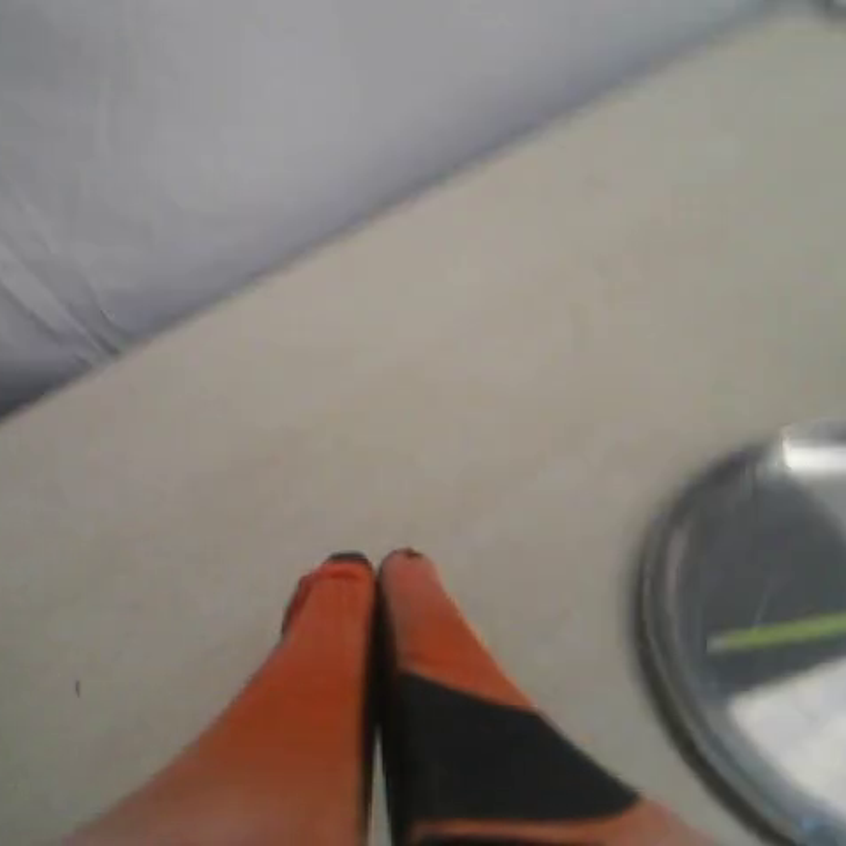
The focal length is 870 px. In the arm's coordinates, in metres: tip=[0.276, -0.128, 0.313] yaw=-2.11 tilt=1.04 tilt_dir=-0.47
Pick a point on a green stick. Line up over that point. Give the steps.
Green stick: at (816, 626)
Spot straight below the gripper: below the image
Error right in the image ≈ 0.184 m
Error up in the image ≈ 0.127 m
Image right, in the arm's axes = (cos(yaw), sin(yaw)) = (cos(-2.11), sin(-2.11)) = (-0.513, -0.858)
Image up, in the arm's axes = (-sin(yaw), cos(yaw)) = (0.858, -0.513)
Move = error right × image right + error up × image up = 0.184 × (-0.513, -0.858) + 0.127 × (0.858, -0.513) = (0.015, -0.223) m
Goal = tip + move = (0.276, -0.128) + (0.015, -0.223) = (0.291, -0.351) m
Length of the move = √(0.015² + (-0.223)²) = 0.224 m
Lined up to begin with (within 0.02 m)? 0.224 ≥ 0.02, so no
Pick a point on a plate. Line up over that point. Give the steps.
Plate: at (665, 598)
Spot straight below the gripper: below the image
Error right in the image ≈ 0.116 m
Error up in the image ≈ 0.145 m
Image right, in the arm's axes = (cos(yaw), sin(yaw)) = (cos(-2.11), sin(-2.11)) = (-0.513, -0.858)
Image up, in the arm's axes = (-sin(yaw), cos(yaw)) = (0.858, -0.513)
Move = error right × image right + error up × image up = 0.116 × (-0.513, -0.858) + 0.145 × (0.858, -0.513) = (0.065, -0.174) m
Goal = tip + move = (0.276, -0.128) + (0.065, -0.174) = (0.341, -0.302) m
Length of the move = √(0.065² + (-0.174)²) = 0.186 m
Lined up to begin with (within 0.02 m)? 0.186 ≥ 0.02, so no
